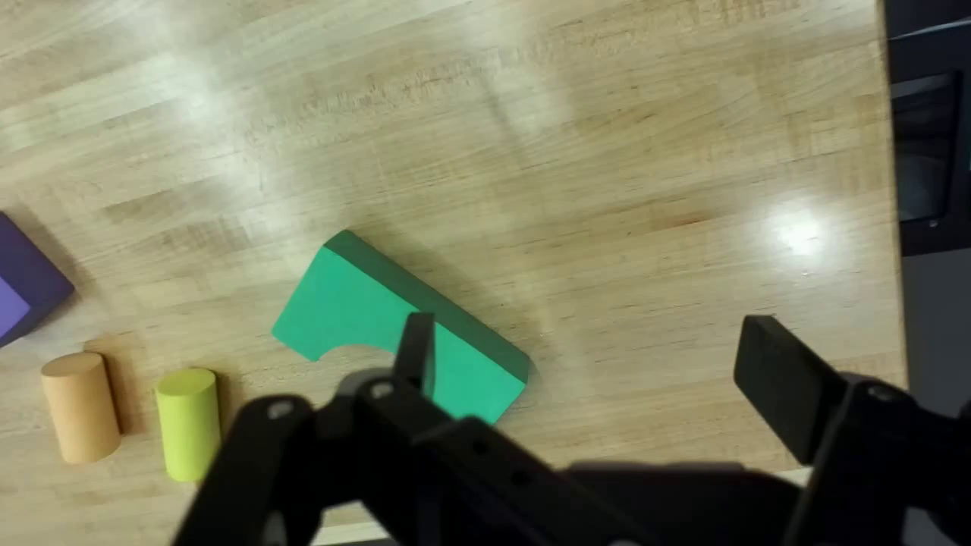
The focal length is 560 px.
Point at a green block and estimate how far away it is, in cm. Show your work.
Position in the image: (364, 303)
Opposite edges: (302, 277), (503, 413)
Size in the image = sqrt((503 - 302)^2 + (413 - 277)^2) = 243 px
True size ≈ 15.1 cm
Depth = focal length * true size / size in the image = 560 * 15.1 / 243 = 34.8 cm
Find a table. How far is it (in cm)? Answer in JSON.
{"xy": [645, 196], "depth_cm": 33.5}
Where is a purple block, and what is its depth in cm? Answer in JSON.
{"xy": [31, 273], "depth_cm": 39.8}
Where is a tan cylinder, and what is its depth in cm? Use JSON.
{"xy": [81, 414], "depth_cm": 41.5}
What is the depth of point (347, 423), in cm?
11.0
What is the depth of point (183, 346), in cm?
42.2
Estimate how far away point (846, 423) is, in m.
0.097
